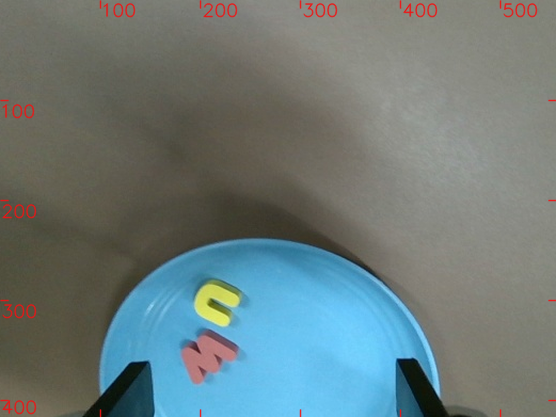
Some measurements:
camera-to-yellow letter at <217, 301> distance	24.6 centimetres.
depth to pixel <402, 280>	23.3 centimetres.
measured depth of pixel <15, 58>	23.5 centimetres.
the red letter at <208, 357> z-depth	25.0 centimetres.
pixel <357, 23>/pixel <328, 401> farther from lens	Pixel <328, 401>.
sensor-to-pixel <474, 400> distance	24.4 centimetres.
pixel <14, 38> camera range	23.2 centimetres.
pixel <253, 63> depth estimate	21.9 centimetres.
